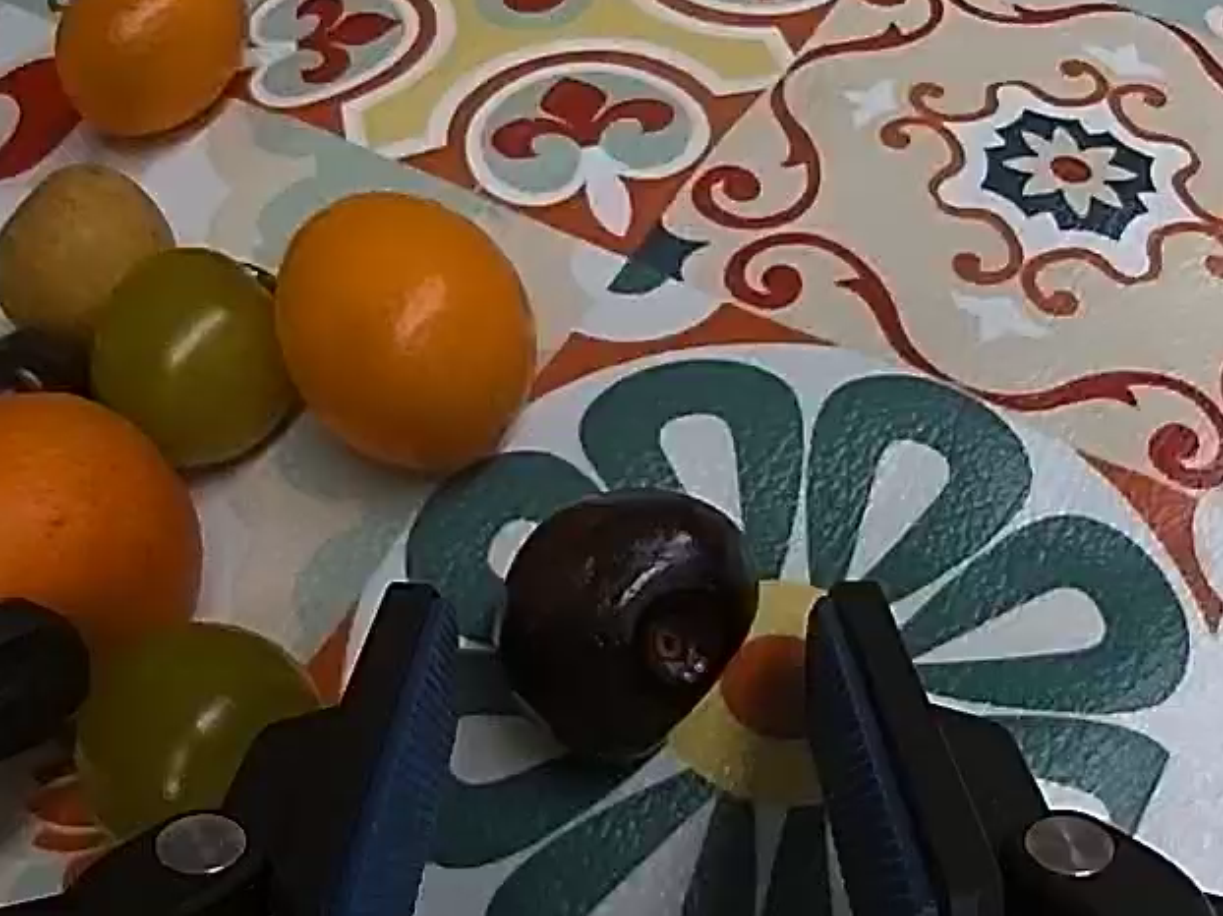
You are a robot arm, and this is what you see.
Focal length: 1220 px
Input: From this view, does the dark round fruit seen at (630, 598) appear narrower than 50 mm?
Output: yes
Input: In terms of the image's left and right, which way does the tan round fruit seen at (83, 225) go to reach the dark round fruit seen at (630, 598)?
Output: right
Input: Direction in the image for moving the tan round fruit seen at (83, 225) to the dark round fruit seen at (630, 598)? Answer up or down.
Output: down
